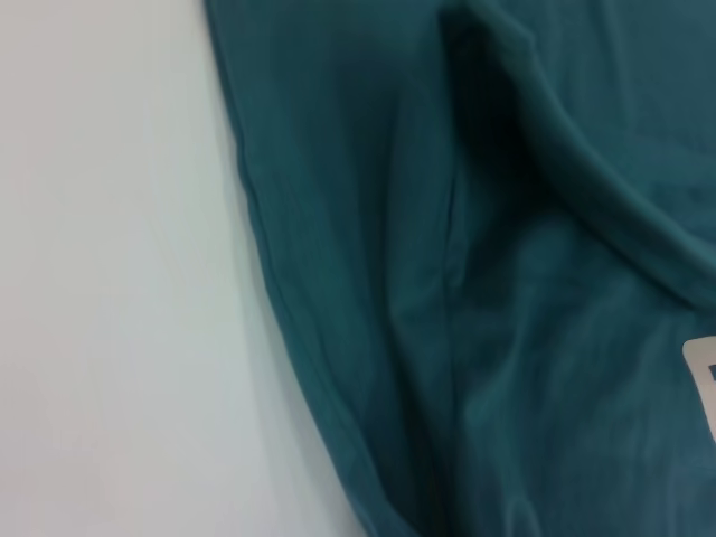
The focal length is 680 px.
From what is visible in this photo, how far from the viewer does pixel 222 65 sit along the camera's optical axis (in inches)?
9.53

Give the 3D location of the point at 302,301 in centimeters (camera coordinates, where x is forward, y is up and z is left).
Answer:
(22.8, -1.0, 1.6)

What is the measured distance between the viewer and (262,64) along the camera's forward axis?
0.248m

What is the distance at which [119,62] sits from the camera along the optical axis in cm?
22.4

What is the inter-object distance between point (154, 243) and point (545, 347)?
0.491 ft

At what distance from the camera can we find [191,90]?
0.233m

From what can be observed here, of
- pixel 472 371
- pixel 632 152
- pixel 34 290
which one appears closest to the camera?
pixel 34 290

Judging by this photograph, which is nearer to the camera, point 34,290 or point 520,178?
point 34,290

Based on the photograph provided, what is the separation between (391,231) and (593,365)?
99 mm

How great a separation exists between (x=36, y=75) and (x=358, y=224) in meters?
0.114

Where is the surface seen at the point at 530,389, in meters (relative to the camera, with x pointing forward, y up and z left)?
(0.255, -0.044, -0.067)

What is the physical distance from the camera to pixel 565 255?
0.283m

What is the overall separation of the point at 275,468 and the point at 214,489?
0.020 m

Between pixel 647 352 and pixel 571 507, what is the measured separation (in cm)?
7.7

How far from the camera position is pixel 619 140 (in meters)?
0.322

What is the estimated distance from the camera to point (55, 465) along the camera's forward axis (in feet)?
0.603

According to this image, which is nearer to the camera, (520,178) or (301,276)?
(301,276)

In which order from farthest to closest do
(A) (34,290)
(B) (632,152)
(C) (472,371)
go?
(B) (632,152) > (C) (472,371) > (A) (34,290)

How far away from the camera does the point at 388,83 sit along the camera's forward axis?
0.267m

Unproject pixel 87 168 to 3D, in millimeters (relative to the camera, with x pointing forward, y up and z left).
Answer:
(210, 32, 80)

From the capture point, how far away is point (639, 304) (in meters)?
0.294

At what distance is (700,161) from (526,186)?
12.0 centimetres

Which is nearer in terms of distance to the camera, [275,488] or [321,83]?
[275,488]
